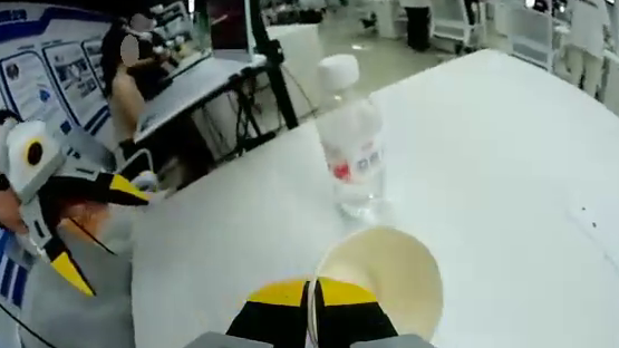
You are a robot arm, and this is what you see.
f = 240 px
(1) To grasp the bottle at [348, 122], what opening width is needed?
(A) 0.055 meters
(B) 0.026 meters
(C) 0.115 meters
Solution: (A) 0.055 meters
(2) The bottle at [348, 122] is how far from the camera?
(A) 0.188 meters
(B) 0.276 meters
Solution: (A) 0.188 meters
